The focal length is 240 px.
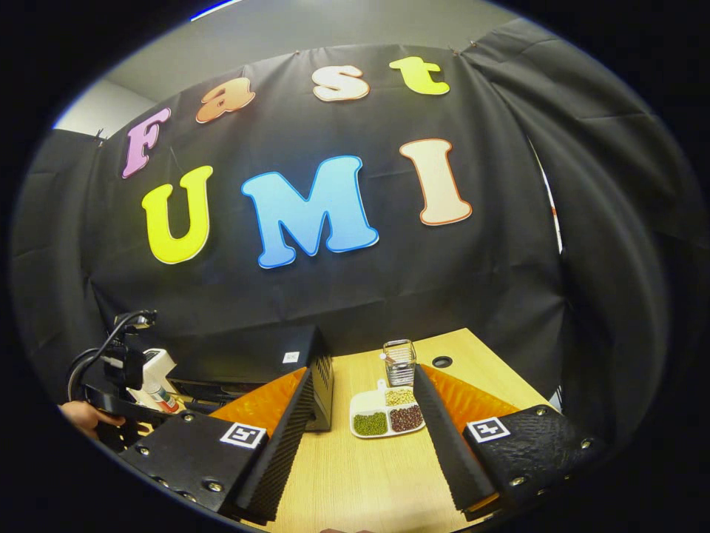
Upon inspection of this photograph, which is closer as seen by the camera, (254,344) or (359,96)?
(254,344)

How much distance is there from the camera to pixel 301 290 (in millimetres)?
633

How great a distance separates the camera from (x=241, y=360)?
0.421 metres

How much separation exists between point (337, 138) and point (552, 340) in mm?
1048

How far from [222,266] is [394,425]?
623mm

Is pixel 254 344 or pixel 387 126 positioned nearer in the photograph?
pixel 254 344

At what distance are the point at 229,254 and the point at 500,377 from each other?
2.610ft

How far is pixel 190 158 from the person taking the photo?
1.741 ft

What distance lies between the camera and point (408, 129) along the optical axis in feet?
1.943

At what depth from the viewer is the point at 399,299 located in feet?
2.183

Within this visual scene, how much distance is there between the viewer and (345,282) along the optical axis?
0.643 metres

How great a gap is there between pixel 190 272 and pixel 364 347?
59.2 centimetres

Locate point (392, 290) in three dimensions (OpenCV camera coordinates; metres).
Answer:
(0.105, 0.077, 0.658)

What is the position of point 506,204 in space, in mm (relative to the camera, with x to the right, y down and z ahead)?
(472, -221, 606)

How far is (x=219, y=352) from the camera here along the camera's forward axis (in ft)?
1.508

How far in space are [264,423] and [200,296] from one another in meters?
0.672

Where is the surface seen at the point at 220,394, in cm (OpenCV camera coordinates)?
(-26.8, 28.5, 34.9)

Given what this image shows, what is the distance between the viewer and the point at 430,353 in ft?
2.062

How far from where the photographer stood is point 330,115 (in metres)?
0.571

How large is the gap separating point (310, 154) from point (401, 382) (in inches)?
28.01
